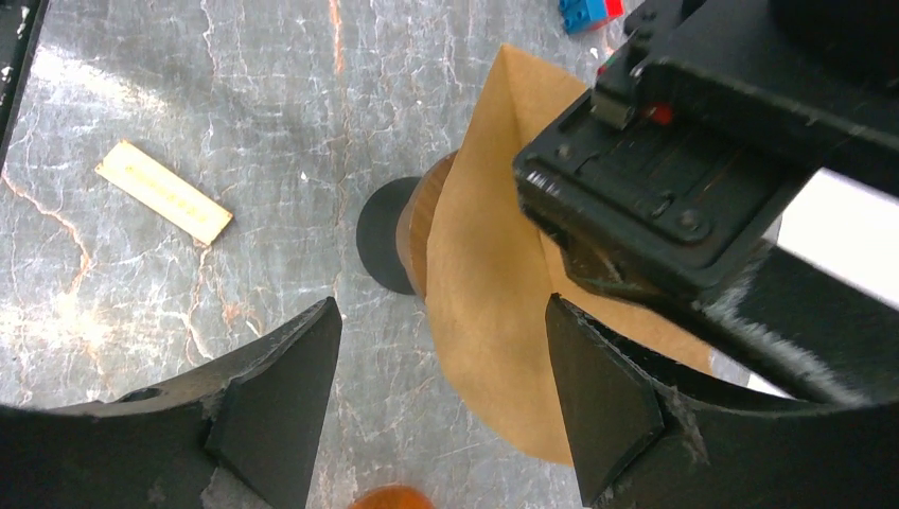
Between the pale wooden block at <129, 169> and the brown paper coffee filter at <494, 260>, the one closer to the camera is the brown paper coffee filter.
